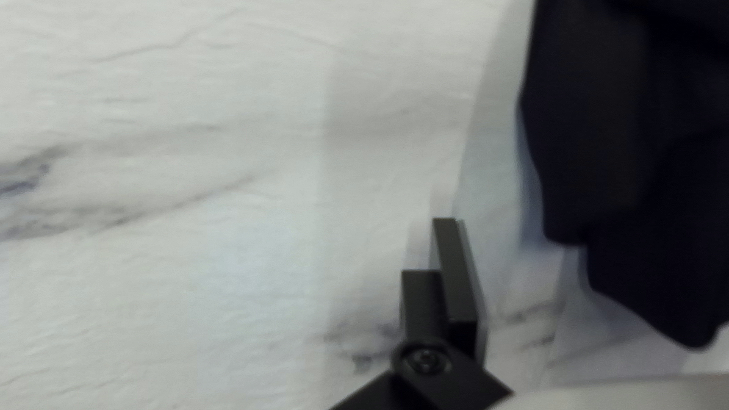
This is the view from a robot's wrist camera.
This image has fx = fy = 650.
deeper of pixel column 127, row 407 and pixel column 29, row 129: Pixel column 127, row 407
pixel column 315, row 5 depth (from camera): 16.3cm
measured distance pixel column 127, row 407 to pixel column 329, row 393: 6.7cm
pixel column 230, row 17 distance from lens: 15.8cm
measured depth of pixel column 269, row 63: 16.6cm
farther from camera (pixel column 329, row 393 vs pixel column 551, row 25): Pixel column 329, row 393
